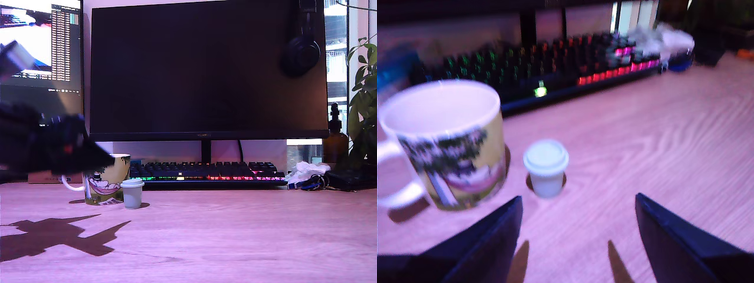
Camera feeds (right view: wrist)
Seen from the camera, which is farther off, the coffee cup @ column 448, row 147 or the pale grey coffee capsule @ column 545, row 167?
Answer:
the pale grey coffee capsule
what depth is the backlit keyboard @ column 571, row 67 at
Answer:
36.9 centimetres
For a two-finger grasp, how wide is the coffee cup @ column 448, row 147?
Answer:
7.3 centimetres
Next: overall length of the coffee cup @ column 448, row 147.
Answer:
10.9 centimetres
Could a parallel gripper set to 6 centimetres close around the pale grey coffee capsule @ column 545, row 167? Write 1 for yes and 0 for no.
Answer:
1
